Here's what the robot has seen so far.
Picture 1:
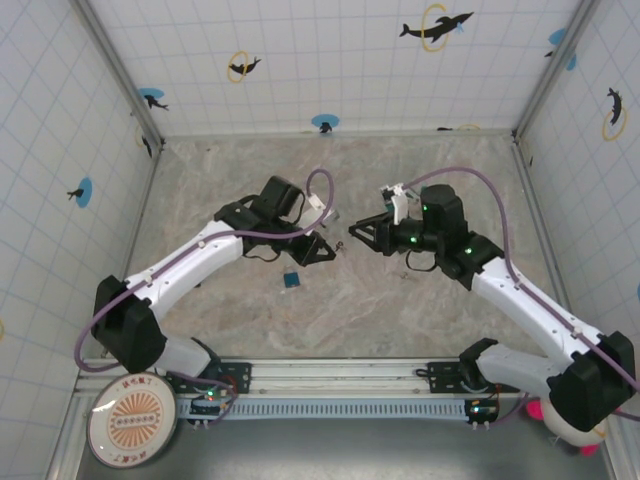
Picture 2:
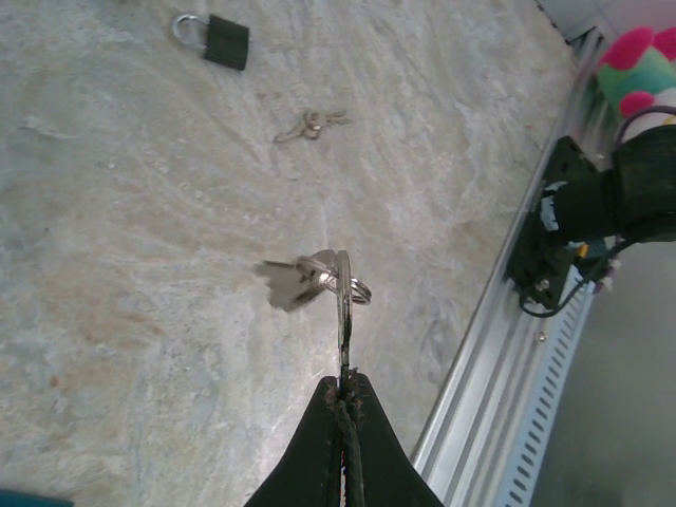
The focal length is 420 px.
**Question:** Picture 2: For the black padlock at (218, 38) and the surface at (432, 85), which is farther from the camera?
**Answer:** surface at (432, 85)

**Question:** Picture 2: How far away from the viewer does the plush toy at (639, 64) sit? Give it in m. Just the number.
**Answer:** 0.480

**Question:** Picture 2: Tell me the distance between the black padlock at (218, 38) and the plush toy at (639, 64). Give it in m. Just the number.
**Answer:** 0.485

